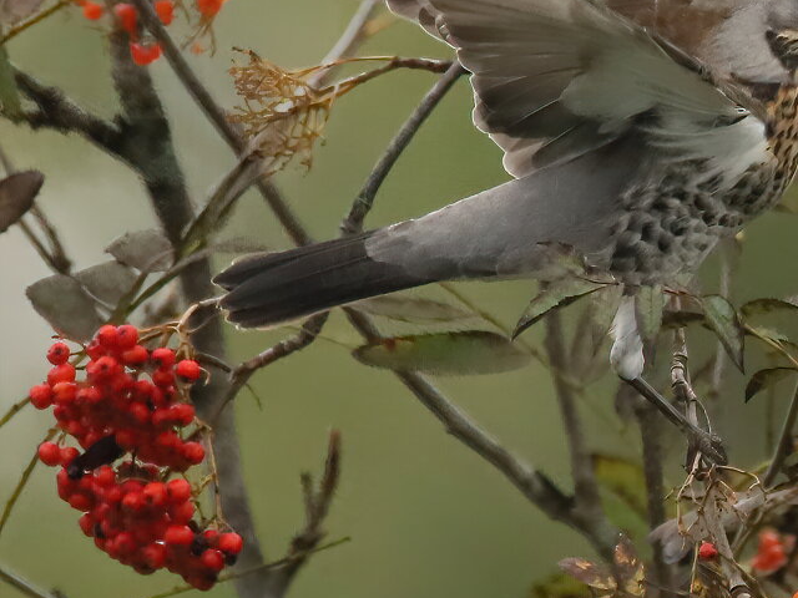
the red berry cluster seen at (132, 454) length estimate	0.09 m.
